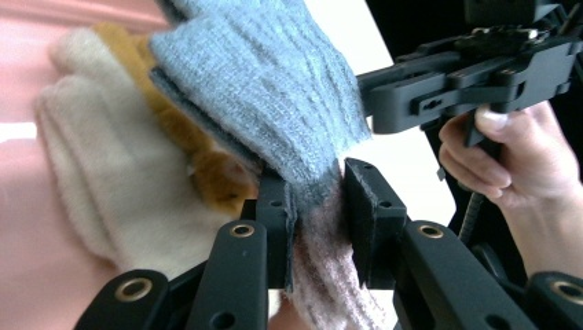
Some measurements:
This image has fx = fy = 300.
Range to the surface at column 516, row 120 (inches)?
6.9 in or so.
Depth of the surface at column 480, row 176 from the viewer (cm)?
Depth: 21.9 cm.
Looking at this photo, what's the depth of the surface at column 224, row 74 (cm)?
Its depth is about 9.2 cm.
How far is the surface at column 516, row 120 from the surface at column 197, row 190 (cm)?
Estimated: 18.8 cm.
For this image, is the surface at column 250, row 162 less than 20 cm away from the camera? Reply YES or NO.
YES.
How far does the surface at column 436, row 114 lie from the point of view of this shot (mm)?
Roughly 156 mm.
